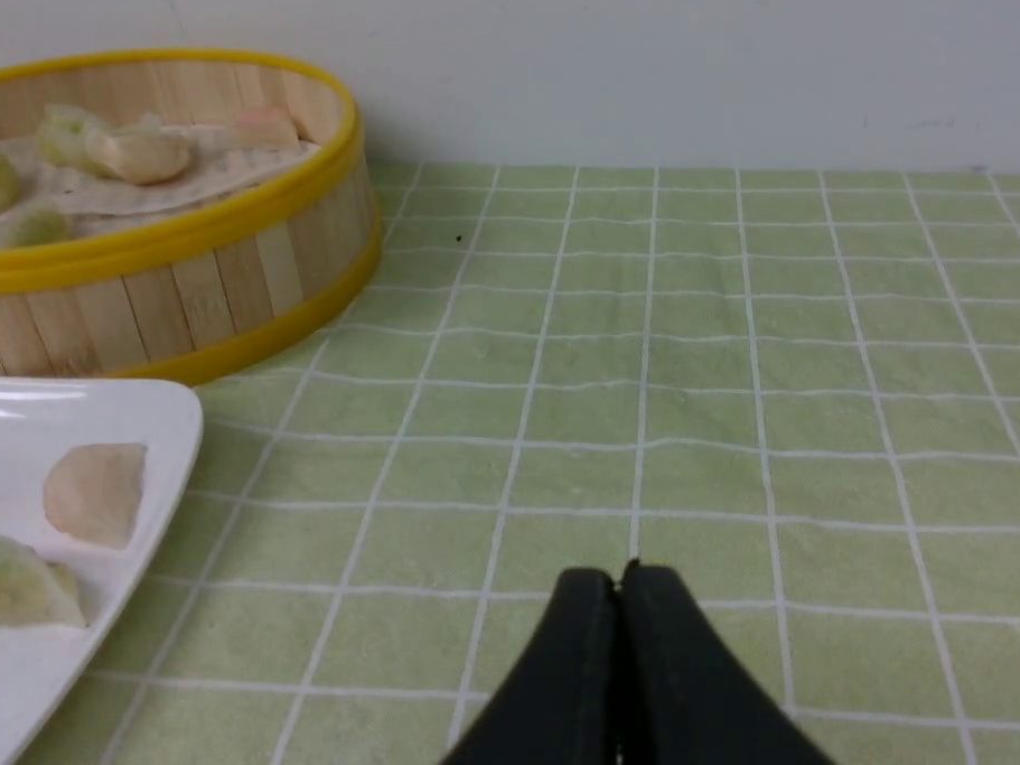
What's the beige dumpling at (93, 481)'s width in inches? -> 1.3in
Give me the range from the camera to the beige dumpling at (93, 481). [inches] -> 13.6in
